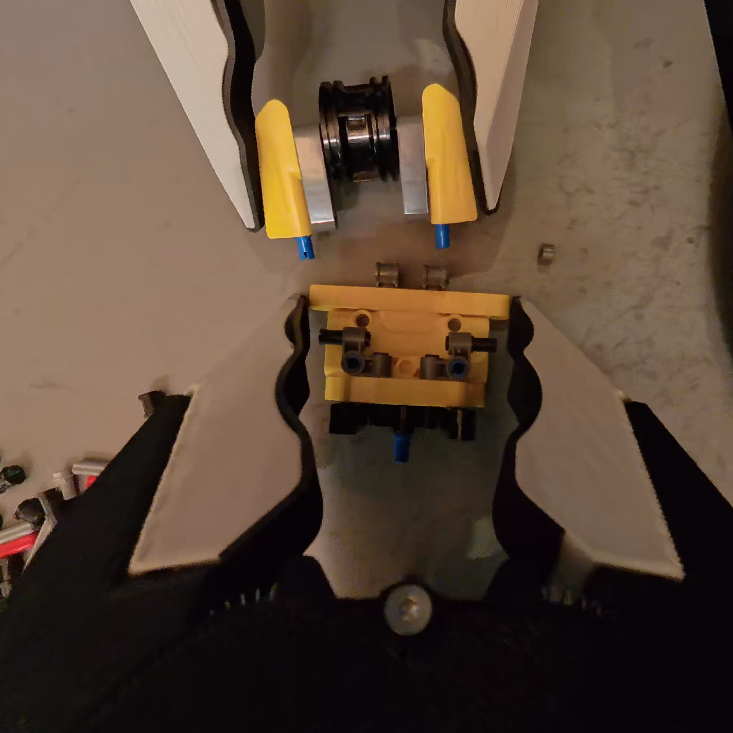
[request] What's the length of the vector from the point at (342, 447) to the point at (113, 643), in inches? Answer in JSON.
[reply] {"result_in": 3.8}
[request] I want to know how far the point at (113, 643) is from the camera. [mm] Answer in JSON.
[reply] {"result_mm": 58}
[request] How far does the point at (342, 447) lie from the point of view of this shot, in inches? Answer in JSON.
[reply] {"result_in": 5.9}
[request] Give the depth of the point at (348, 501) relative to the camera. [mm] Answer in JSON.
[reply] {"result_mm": 149}
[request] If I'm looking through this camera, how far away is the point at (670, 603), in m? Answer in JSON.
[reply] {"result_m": 0.053}
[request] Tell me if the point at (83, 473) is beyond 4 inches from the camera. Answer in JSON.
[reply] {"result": true}
